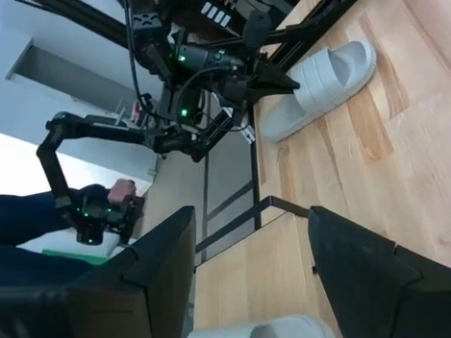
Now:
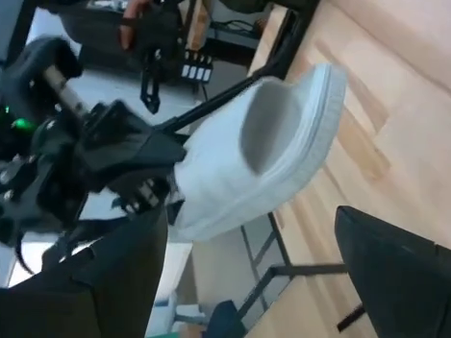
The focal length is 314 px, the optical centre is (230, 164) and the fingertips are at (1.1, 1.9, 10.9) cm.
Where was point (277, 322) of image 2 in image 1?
[250, 250]
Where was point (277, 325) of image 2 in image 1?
[249, 251]
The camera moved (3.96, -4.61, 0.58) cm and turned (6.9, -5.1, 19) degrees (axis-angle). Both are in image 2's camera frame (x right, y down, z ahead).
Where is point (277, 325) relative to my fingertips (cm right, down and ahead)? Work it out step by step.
Match in image 1: (249, 251)
Lens distortion: small
Without the rotation = (249, 251) rotated by (-6.9, 5.1, -19) degrees = (314, 278)
Shift in y = 278 - 325 = -47 px
Pixels from centre = 278 - 164 = 114 px
Depth = (focal length * move down - pixels from centre * move ahead) / shift = (314 * (-4.61) - 114 * 0.58) / (-47) = (-1447.54 - 66.12) / (-47) = -1513.66 / (-47) = 32.2 cm
Right of the camera = (x - centre x) * depth / focal length = (277 - 230) * 32.2 / 314 = 4.8 cm
Down from the camera = (y - centre y) * depth / focal length = (325 - 164) * 32.2 / 314 = 16.5 cm
Offset = (right, down, depth) - fingertips = (4.8, 16.5, 32.2) - (1.1, 1.9, 10.9) = (3.7, 14.6, 21.3) cm
Between the fingers? no
